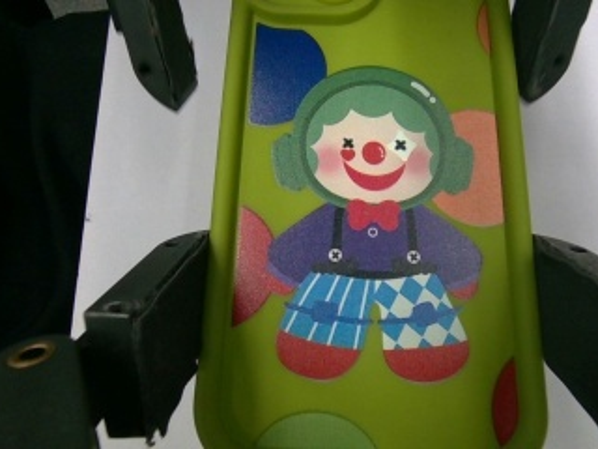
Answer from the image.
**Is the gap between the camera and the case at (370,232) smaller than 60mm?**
No

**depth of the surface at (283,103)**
Looks like 90mm.

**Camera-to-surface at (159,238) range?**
It's about 187mm away.

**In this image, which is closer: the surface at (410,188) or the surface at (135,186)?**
Should be the surface at (410,188).

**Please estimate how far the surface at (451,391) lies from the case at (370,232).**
Close to 33mm.

